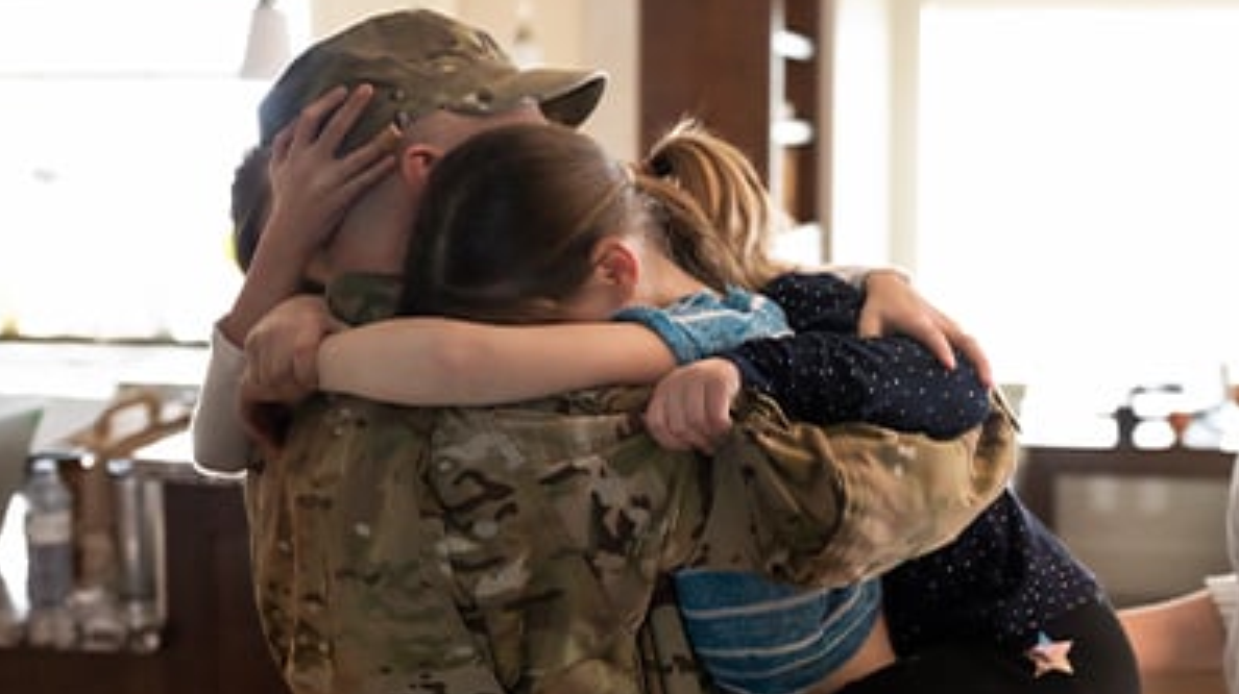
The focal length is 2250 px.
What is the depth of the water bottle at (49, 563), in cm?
344.9
